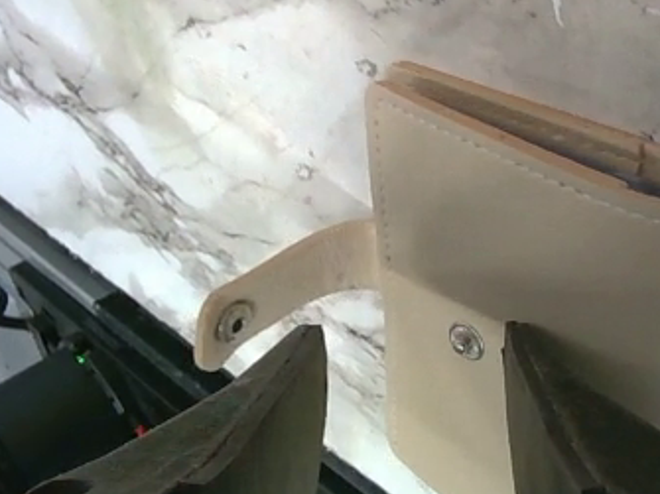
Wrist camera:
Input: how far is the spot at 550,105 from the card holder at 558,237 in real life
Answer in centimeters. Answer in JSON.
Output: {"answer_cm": 2.4}
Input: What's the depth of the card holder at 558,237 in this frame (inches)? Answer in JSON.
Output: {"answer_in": 5.0}
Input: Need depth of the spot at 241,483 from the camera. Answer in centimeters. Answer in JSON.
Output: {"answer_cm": 8.7}
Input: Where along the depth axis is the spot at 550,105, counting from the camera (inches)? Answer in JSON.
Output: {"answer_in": 5.1}
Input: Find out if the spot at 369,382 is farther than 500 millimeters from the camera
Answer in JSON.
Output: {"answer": false}
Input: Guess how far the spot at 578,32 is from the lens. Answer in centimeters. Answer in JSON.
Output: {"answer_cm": 12.0}
